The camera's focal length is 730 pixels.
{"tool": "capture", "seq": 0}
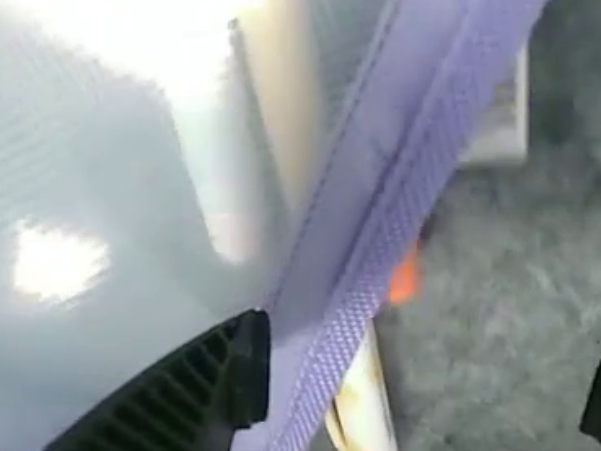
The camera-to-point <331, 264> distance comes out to 0.129 m.
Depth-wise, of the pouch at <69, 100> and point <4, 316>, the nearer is the pouch at <69, 100>.
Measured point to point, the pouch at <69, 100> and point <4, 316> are 0.049 m apart.
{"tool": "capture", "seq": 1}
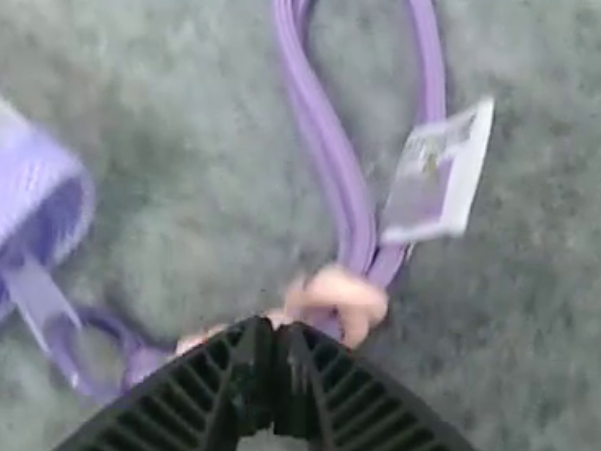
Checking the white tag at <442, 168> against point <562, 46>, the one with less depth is the white tag at <442, 168>.
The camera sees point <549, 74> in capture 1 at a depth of 0.177 m.
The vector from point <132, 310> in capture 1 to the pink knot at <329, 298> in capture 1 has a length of 0.042 m.
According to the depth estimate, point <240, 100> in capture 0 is 0.123 m from the camera.
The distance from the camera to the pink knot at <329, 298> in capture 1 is 0.149 m.
